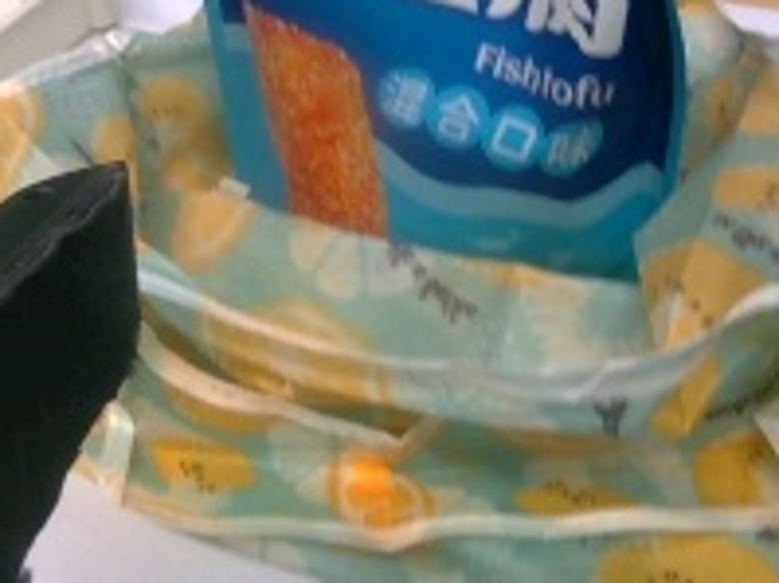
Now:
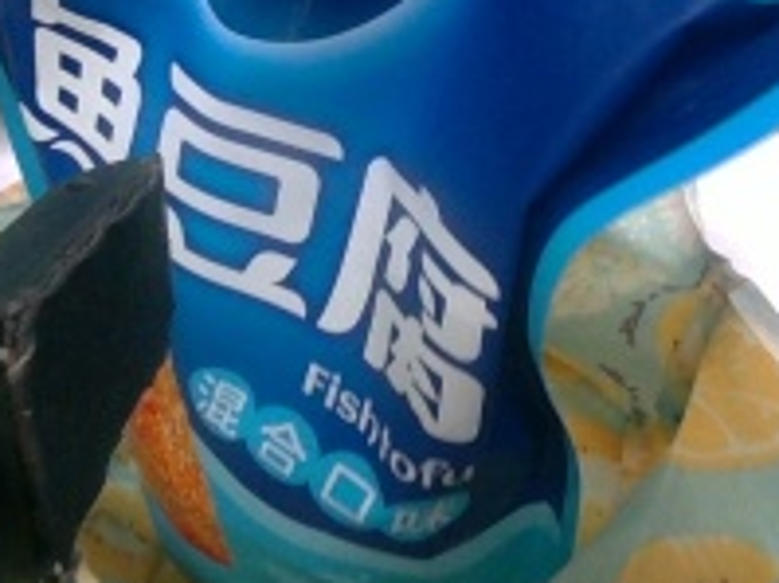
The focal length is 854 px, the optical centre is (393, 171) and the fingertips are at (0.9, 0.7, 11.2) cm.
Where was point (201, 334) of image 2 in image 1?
[392, 40]
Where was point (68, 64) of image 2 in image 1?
out of view
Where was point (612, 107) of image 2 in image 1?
out of view
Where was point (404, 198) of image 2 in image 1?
out of view
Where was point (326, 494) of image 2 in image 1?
[496, 144]
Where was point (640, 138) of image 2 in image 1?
out of view
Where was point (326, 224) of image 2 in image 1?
out of view
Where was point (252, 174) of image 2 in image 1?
out of view
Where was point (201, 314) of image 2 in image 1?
[393, 23]
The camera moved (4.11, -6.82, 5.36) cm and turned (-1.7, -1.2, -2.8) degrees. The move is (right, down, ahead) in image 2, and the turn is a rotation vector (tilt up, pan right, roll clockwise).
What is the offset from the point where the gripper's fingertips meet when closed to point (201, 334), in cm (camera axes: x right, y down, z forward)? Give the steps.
In image 1: (392, 40)
Lens distortion: small
Corrected for the turn = (392, 40) rotated by (1.7, 1.2, 2.8) degrees = (417, 14)
Disparity in y = 14 - 334 = -320 px
Pixels from centre = 14 - 171 = -157 px
Depth = (focal length * move down - pixels from centre * move ahead) / disparity = (854 * (-6.82) - (-157) * 5.36) / (-320) = (-5824.28 - (-841.52)) / (-320) = -4982.76 / (-320) = 15.6 cm
Right of the camera = (x - centre x) * depth / focal length = (201 - 393) * 15.6 / 854 = -3.5 cm
Down from the camera = (y - centre y) * depth / focal length = (334 - 171) * 15.6 / 854 = 3.0 cm
From the fingertips = (right, down, depth) - fingertips = (-3.5, 3.0, 15.6) - (0.9, 0.7, 11.2) = (-4.4, 2.3, 4.4) cm
Is that point where the fingertips would close? no
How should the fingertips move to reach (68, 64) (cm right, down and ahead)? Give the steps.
In image 1: out of view, so can't triangulate
Depth by eye: about 16.5 cm
Right of the camera = (x - centre x) * depth / focal length = (68 - 393) * 16.5 / 854 = -6.3 cm
Down from the camera = (y - centre y) * depth / focal length = (64 - 171) * 16.5 / 854 = -2.1 cm
From the fingertips = (right, down, depth) - fingertips = (-6.3, -2.1, 16.5) - (0.9, 0.7, 11.2) = (-7.2, -2.8, 5.3) cm
Is that point where the fingertips would close? no
